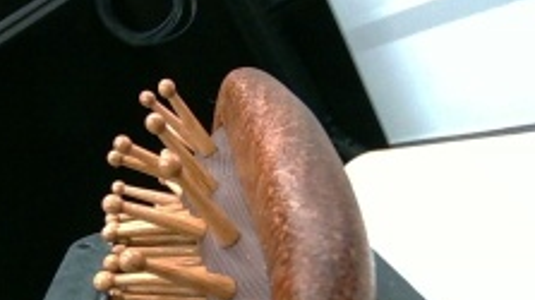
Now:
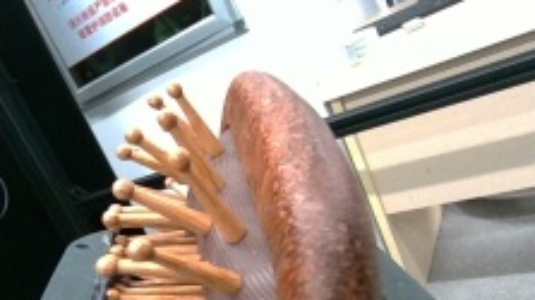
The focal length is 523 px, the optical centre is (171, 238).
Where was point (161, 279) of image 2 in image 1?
moved
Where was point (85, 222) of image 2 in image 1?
[275, 29]
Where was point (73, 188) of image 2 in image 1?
out of view
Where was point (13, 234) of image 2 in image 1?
[199, 46]
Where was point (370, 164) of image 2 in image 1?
out of view
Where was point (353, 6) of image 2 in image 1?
out of view
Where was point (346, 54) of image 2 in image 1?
out of view
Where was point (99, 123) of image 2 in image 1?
out of view
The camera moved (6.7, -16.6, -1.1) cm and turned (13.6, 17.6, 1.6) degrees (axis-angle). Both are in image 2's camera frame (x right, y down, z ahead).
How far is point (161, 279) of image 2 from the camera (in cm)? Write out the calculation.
Match in image 1: it moved, so can't triangulate
Depth by eye ≈ 10.2 cm
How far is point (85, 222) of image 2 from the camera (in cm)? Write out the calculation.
Match in image 1: (275, 29)
Lens distortion: small
Without the rotation = (275, 29) rotated by (-13.6, -17.6, -1.6) degrees = (107, 165)
Parallax in y = 165 - 222 = -57 px
Pixels from centre = 165 - 238 = -73 px
Depth = (focal length * move down - pixels from centre * move ahead) / parallax = (523 * (-16.6) - (-73) * (-1.1)) / (-57) = (-8681.8 - 80.3) / (-57) = -8762.1 / (-57) = 153.7 cm
